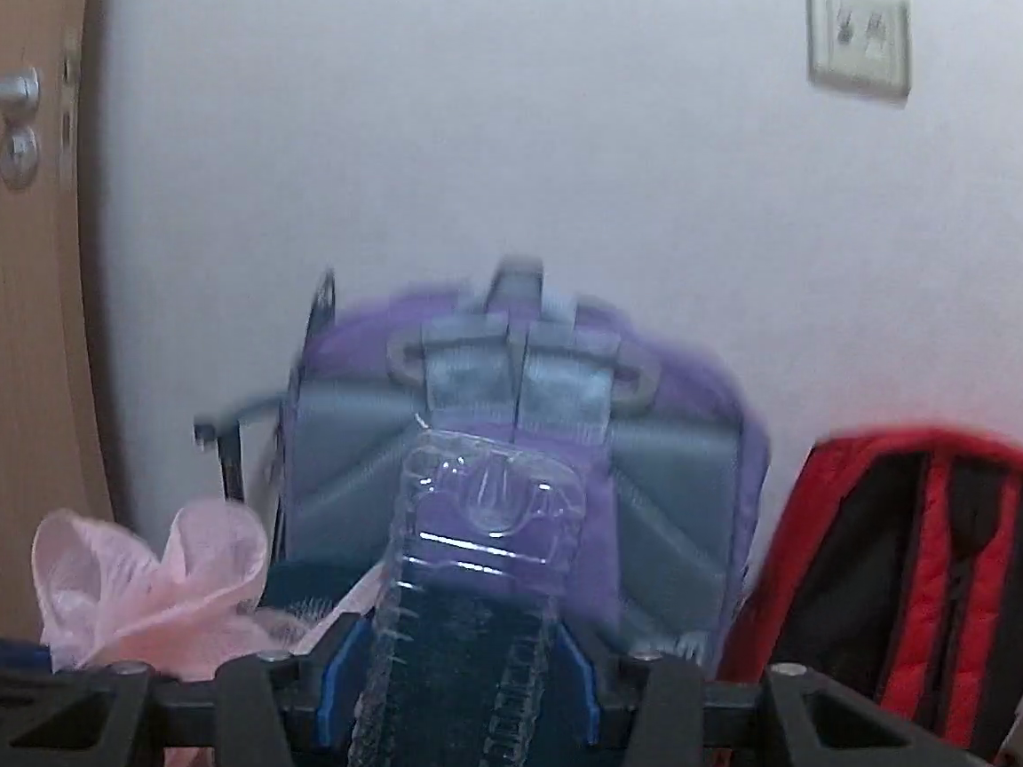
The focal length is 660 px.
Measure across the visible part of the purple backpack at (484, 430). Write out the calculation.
Actual span ≈ 30.1 cm
Edge pixels: (291, 380), (757, 503)
Span in the image = sqrt((757 - 291)^2 + (503 - 380)^2) = 482 px
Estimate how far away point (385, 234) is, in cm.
54.0
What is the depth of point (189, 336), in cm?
63.7
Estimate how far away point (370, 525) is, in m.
0.42
